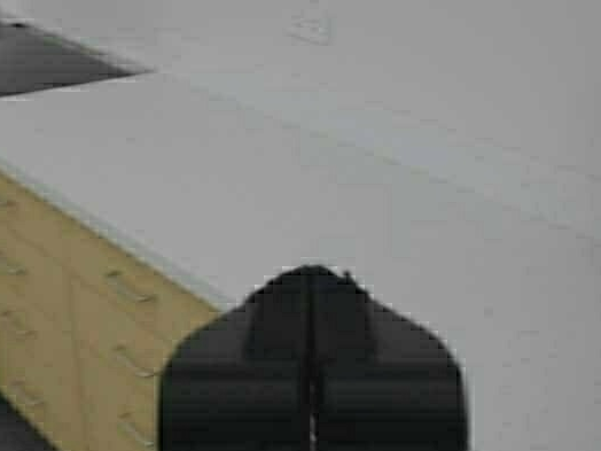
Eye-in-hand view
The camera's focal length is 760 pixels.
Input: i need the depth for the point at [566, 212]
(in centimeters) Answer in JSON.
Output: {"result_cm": 116.7}
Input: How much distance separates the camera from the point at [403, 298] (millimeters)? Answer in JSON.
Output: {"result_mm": 974}
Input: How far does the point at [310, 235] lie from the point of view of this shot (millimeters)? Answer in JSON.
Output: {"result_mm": 1116}
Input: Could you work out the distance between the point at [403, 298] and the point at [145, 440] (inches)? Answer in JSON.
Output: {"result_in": 24.4}
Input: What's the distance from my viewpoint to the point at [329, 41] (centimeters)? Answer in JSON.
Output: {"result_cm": 140.9}
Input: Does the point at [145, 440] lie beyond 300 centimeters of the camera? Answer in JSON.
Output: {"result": false}
